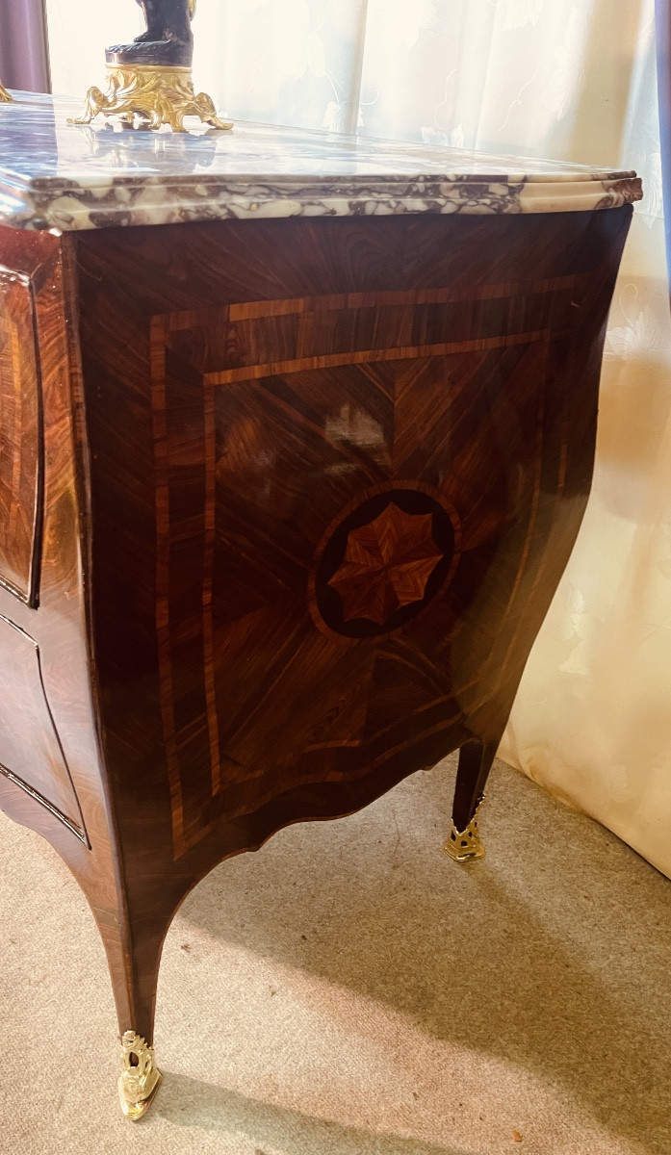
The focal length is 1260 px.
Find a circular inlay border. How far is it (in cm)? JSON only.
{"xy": [360, 584], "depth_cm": 120.8}
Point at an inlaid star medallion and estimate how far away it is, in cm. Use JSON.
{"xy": [386, 565], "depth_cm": 121.1}
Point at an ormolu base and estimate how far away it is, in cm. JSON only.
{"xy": [150, 99], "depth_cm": 134.3}
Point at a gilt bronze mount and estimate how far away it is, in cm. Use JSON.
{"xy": [138, 1076], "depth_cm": 134.6}
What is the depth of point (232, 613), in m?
1.127
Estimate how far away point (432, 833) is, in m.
1.792
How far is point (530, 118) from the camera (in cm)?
157.4
